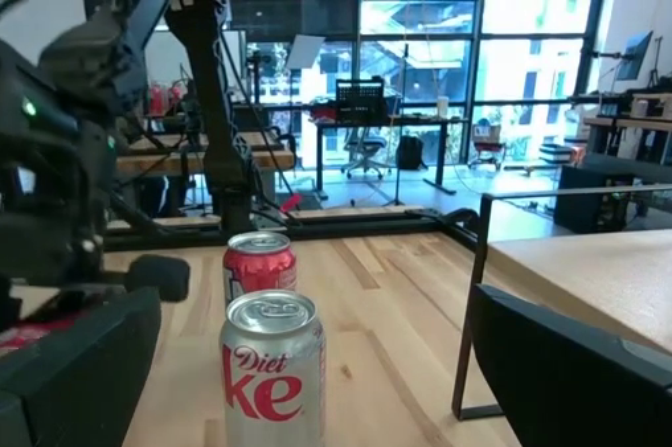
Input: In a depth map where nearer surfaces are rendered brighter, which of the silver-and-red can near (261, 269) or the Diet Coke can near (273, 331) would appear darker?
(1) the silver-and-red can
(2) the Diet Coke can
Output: (1)
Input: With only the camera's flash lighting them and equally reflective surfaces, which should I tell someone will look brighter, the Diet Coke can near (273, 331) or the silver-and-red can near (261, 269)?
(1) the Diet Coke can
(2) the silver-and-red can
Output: (1)
